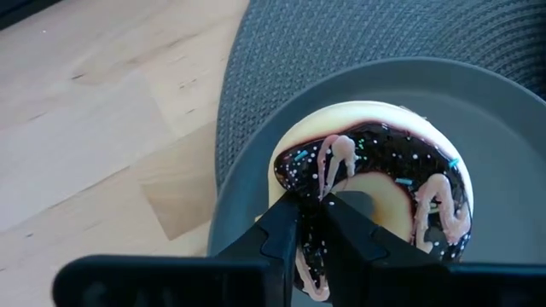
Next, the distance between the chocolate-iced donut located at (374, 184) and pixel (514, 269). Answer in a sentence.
The estimated distance from pixel (514, 269) to the chocolate-iced donut located at (374, 184) is 2.7 inches.
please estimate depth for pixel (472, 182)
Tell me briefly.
The depth of pixel (472, 182) is 5.6 inches.
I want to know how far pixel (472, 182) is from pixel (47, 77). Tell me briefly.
As the crow flies, pixel (472, 182) to pixel (47, 77) is 8.9 inches.
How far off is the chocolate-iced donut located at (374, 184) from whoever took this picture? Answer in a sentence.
Relative to the camera, the chocolate-iced donut located at (374, 184) sits at a depth of 4.1 inches.
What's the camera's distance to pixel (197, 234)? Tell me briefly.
The z-distance from the camera to pixel (197, 234) is 5.6 inches.
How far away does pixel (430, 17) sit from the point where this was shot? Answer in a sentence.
In this image, the depth of pixel (430, 17) is roughly 5.9 inches.
